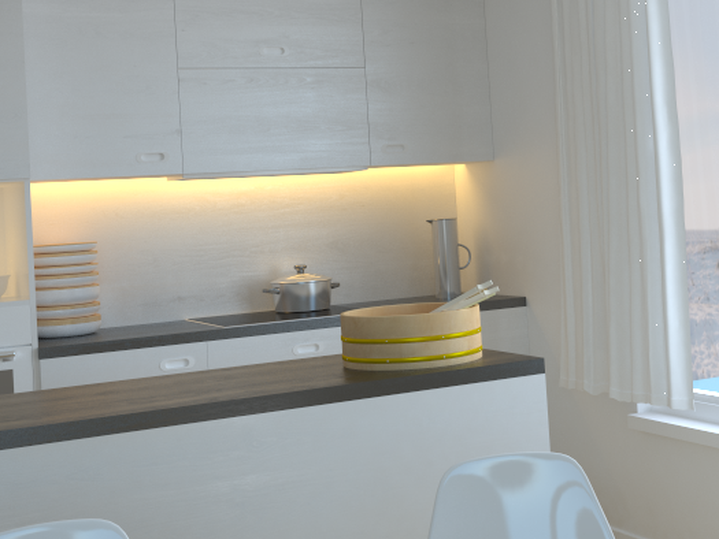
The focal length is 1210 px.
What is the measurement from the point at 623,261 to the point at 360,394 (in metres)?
1.72

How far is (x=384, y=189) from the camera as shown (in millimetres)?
5573

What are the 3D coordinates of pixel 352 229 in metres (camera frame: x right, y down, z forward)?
(-0.03, -0.18, 5.52)

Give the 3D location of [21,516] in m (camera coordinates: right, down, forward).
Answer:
(-0.70, 0.51, 2.65)

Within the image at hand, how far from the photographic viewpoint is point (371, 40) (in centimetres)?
511

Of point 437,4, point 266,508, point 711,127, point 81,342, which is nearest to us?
point 266,508

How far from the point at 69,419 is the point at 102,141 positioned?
7.09ft

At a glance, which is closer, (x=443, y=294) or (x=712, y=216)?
(x=712, y=216)

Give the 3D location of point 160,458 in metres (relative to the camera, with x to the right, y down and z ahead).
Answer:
(-0.43, 0.41, 2.76)

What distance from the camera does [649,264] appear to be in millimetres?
4206

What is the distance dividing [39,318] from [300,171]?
116 cm

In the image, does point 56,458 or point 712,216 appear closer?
point 56,458

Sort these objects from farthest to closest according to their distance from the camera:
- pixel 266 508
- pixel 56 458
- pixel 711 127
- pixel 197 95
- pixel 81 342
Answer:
pixel 197 95, pixel 81 342, pixel 711 127, pixel 266 508, pixel 56 458

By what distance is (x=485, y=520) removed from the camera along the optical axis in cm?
221

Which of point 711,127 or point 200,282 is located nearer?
point 711,127

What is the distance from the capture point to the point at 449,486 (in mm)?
2208

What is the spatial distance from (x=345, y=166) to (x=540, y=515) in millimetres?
3016

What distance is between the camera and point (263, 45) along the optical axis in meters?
4.92

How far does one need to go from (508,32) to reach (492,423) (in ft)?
8.25

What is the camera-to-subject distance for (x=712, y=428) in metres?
4.11

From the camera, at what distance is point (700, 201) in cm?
421

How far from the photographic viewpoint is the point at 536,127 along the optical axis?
16.4 feet

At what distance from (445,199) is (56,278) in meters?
1.86
